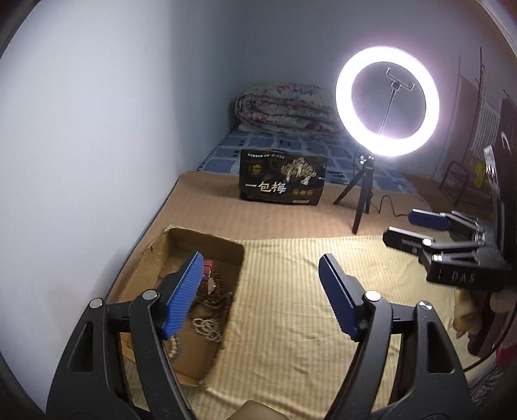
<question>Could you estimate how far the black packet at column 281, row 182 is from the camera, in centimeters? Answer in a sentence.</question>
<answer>The black packet at column 281, row 182 sits 54.0 centimeters from the camera.</answer>
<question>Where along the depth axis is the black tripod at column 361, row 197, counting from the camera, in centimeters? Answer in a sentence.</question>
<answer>The depth of the black tripod at column 361, row 197 is 46.9 centimeters.</answer>
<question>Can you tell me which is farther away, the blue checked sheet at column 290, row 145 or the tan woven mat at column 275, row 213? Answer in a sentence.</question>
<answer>Comparing the tan woven mat at column 275, row 213 and the blue checked sheet at column 290, row 145, the more distant object is the blue checked sheet.</answer>
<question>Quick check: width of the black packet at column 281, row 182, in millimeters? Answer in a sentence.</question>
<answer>Measured across, the black packet at column 281, row 182 comes to 150 millimeters.</answer>
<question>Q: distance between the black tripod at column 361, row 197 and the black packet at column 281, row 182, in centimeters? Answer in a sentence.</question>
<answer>Between the black tripod at column 361, row 197 and the black packet at column 281, row 182, the distance is 22.2 centimeters.</answer>
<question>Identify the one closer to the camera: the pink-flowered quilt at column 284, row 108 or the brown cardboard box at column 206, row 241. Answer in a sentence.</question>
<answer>The nearer to the camera, of the pink-flowered quilt at column 284, row 108 and the brown cardboard box at column 206, row 241, is the brown cardboard box.</answer>
